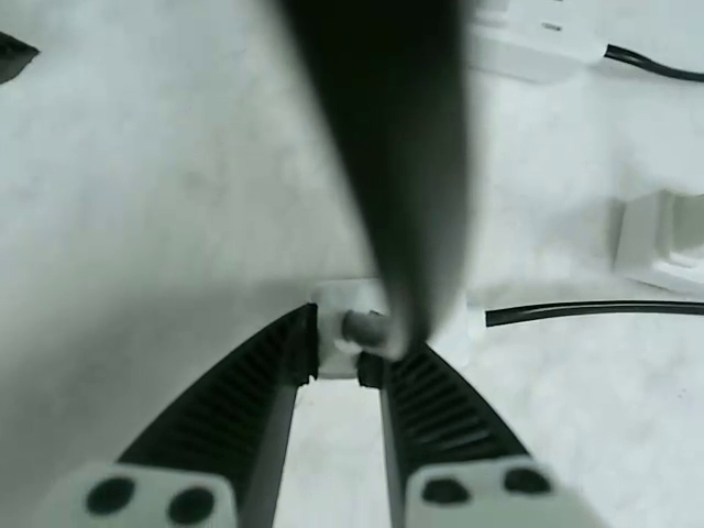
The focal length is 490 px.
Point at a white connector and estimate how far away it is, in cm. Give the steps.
Position in the image: (539, 41)
Edge pixels: (469, 41), (604, 41)
Size in the image = 604 − 469 = 135 px
Physical size ≈ 4.9 cm
Distance from the camera = focal length × physical size / size in the image = 490 × 4.9 / 135 = 17.8 cm
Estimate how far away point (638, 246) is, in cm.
17.4
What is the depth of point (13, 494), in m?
0.139
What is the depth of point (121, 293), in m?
0.153
